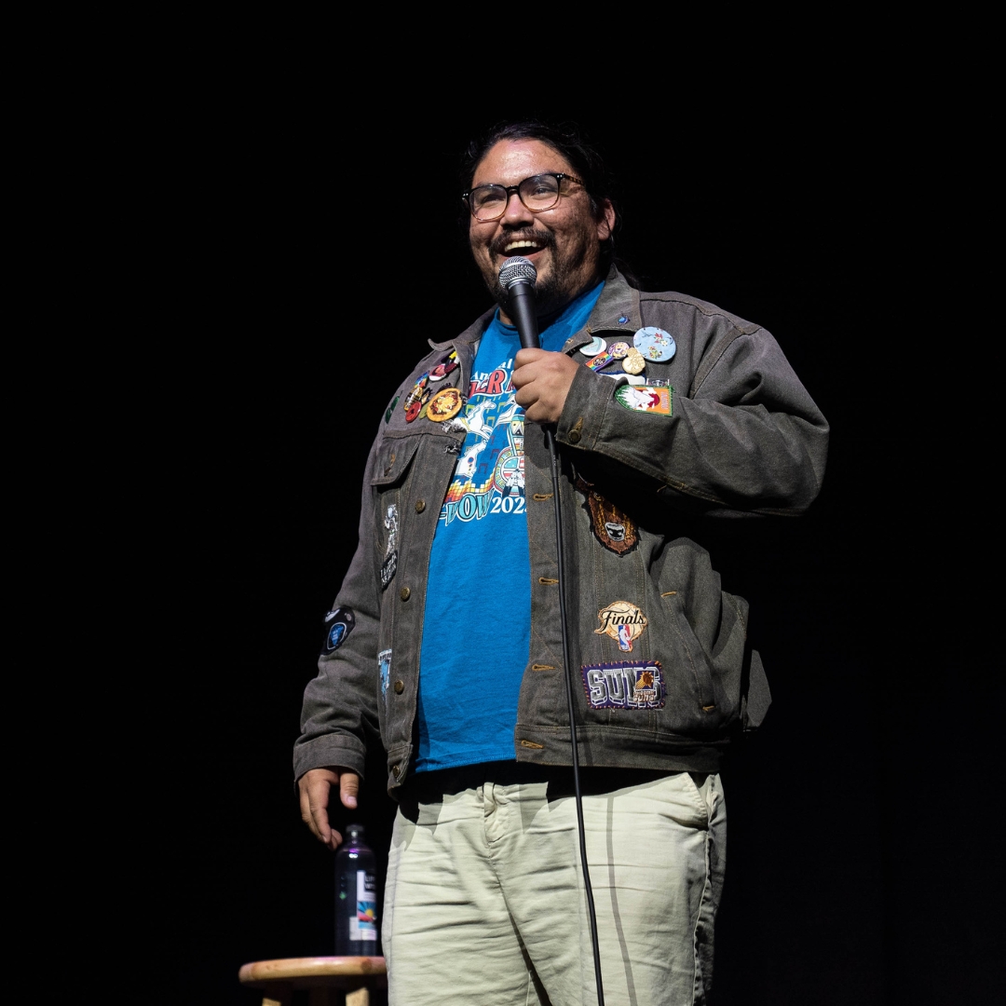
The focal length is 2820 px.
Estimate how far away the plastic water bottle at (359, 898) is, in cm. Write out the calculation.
Opposite edges: (357, 824), (356, 955)
Real size ≈ 18.9 cm
Size in pixels = sqrt((357 - 356)^2 + (955 - 824)^2) = 131 px
Depth = focal length * real size / size in pixels = 2820 * 18.9 / 131 = 406.9 cm
